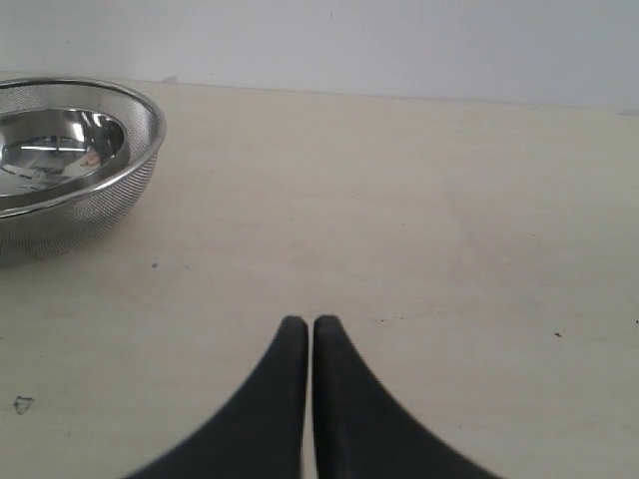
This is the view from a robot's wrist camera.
Measure the straight-line distance from the surface at [384, 64] to the surface at [421, 352]. Reply in plain English. Answer: The surface at [384, 64] and the surface at [421, 352] sit about 426 mm from each other.
The surface at [298, 200] to the surface at [279, 262], how far? Reply in plain English. Answer: The surface at [298, 200] and the surface at [279, 262] sit about 88 mm from each other.
Is the surface at [24, 191] out past 720 mm from the camera? Write 1 for yes and 0 for no. Answer: 0
If you stretched a string from the surface at [149, 204] straight to the surface at [24, 191], how long would it be? Reply in plain English. Answer: Going straight from the surface at [149, 204] to the surface at [24, 191] covers 91 mm.
How far away does the surface at [279, 262] sit from the point where this was shot? Reply in plain English. Answer: The z-distance from the camera to the surface at [279, 262] is 365 mm.
